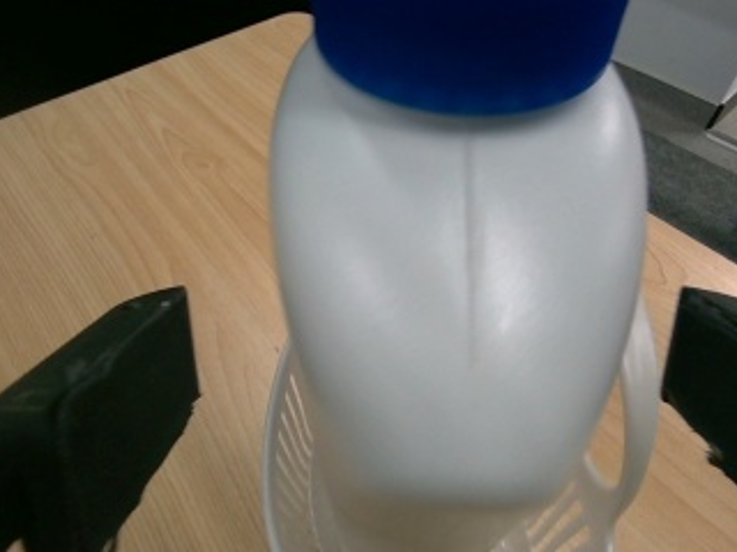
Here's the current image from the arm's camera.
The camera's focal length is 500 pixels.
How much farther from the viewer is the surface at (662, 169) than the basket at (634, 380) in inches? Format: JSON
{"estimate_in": 45.5}
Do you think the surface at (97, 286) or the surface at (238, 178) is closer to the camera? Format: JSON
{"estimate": "surface at (97, 286)"}
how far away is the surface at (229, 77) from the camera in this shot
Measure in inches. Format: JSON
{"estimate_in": 17.6}
